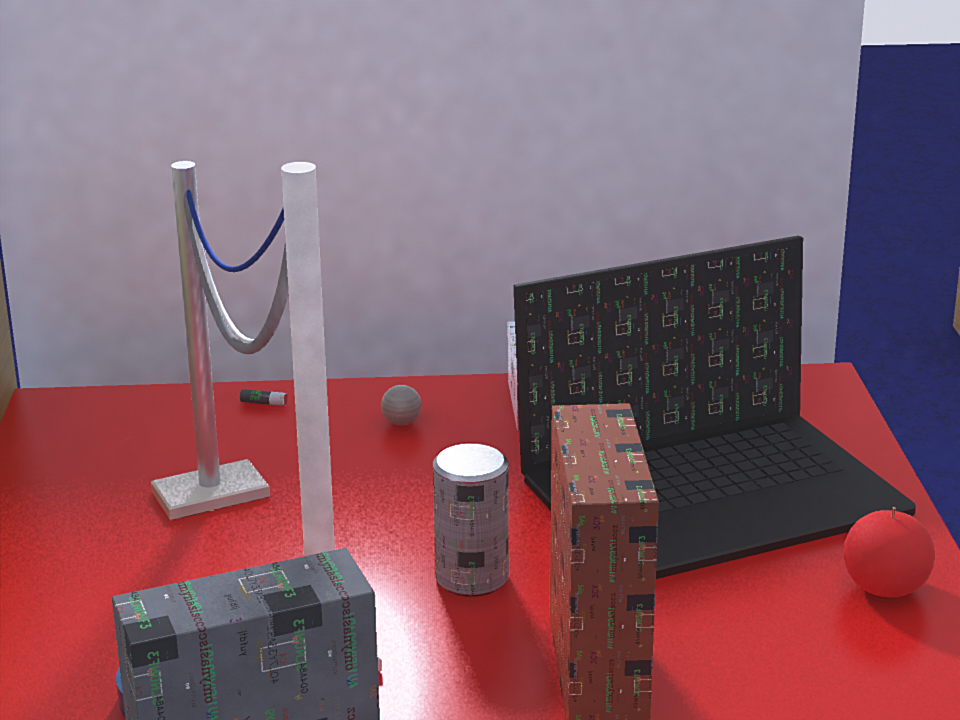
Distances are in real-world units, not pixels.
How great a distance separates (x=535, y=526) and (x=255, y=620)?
562mm

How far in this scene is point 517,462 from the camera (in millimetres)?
1774

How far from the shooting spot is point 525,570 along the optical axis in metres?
1.59

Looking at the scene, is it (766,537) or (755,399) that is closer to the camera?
(766,537)

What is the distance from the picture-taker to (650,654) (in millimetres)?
1336

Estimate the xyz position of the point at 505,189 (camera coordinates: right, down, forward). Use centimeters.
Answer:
(2.9, -19.4, 198.9)

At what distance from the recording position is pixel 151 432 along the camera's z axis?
72.47 inches

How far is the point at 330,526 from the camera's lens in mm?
1408

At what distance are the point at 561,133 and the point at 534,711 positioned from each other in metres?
0.78

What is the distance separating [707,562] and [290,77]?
28.57 inches

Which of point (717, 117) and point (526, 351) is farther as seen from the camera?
point (717, 117)

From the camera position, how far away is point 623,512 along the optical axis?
4.207ft

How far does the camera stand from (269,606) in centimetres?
114.4

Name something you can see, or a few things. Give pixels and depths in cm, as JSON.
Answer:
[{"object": "ball", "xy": [401, 405], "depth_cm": 182.4}, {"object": "laptop", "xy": [696, 397], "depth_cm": 178.1}]

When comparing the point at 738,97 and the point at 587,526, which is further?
the point at 738,97

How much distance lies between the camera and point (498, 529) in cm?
152.7

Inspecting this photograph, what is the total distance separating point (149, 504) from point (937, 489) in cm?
192.2

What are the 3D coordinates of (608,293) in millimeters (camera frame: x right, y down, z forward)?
(125, -65, 1704)
